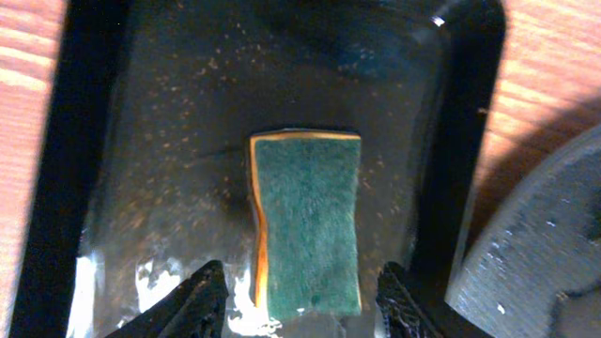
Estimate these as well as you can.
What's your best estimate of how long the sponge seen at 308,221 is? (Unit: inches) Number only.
3.5

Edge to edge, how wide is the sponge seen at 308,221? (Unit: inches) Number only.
1.8

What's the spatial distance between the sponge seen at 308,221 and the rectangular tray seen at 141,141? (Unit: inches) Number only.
3.8

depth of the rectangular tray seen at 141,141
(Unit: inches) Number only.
6.2

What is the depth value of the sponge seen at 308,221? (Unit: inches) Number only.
5.6

